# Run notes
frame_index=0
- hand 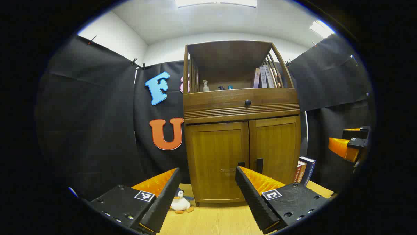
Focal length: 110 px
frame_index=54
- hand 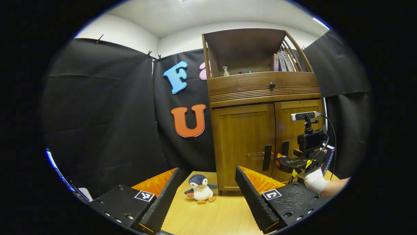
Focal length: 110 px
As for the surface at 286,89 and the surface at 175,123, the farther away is the surface at 175,123.
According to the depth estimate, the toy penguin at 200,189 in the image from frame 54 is 18.2 in from the camera.
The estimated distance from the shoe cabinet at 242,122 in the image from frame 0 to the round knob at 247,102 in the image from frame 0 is 3.9 in.
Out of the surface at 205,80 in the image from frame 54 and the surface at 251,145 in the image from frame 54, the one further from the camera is the surface at 205,80 in the image from frame 54.
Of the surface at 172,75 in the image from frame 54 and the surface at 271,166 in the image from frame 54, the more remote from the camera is the surface at 172,75 in the image from frame 54.
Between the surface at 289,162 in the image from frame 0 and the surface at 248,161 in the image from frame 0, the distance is 8.5 in.
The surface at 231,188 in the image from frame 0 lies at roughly 16.9 in from the camera.
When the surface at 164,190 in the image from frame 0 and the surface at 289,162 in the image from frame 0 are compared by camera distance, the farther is the surface at 289,162 in the image from frame 0.
